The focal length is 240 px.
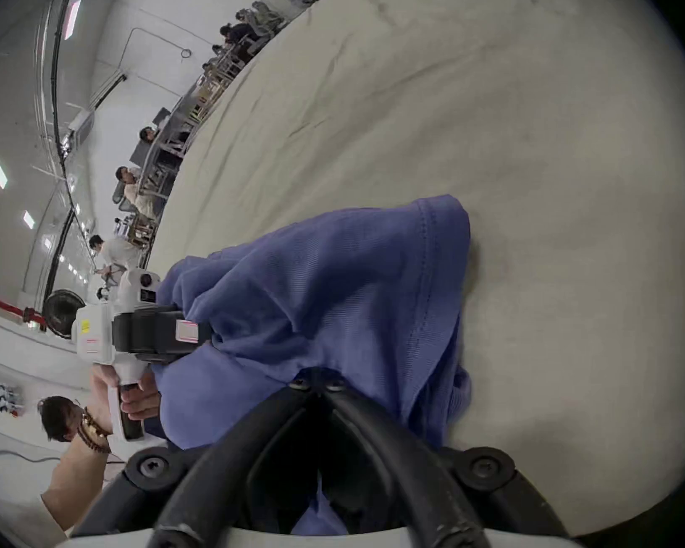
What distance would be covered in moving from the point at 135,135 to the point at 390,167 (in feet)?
38.829

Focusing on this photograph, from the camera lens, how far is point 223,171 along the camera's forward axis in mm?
344

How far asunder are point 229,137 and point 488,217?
0.509 m

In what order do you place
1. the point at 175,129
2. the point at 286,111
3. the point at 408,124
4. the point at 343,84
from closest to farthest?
the point at 408,124 → the point at 343,84 → the point at 286,111 → the point at 175,129

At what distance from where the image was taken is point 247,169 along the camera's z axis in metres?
0.269

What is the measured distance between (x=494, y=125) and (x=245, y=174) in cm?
27.1

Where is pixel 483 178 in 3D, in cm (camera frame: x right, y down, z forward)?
(6.6, -4.3, 9.3)

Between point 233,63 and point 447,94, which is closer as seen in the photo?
point 447,94

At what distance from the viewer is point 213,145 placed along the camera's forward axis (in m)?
0.504

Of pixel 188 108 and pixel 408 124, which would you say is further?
pixel 188 108

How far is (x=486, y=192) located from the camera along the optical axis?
0.091m

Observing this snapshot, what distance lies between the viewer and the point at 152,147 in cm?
120.1

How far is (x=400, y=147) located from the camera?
126mm

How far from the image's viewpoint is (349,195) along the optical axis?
143 mm

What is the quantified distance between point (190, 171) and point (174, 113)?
4.539ft

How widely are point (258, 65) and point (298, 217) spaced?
808 mm

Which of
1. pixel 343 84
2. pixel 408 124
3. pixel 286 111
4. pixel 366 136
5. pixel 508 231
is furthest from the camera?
pixel 286 111

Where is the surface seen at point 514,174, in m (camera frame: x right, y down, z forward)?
(0.078, -0.043, 0.083)

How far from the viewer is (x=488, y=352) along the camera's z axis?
0.266 feet

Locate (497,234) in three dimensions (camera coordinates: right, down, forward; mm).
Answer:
(65, -16, 86)

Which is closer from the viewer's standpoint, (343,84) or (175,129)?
(343,84)

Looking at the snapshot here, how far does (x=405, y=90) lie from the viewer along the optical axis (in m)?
0.132

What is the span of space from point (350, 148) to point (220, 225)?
208 millimetres
